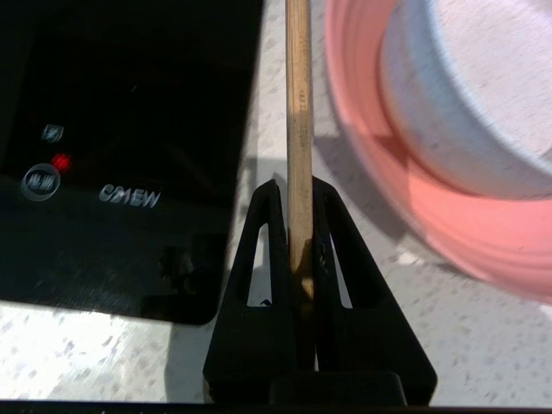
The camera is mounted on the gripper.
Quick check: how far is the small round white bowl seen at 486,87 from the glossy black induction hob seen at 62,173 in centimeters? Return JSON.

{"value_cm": 18.5}

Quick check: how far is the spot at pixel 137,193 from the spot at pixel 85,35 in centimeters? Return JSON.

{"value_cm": 7.0}

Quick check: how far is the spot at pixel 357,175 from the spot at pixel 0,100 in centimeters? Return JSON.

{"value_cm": 14.5}

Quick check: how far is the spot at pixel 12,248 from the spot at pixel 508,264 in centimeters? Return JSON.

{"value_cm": 18.7}

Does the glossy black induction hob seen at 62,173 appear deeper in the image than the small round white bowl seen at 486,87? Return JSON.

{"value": false}

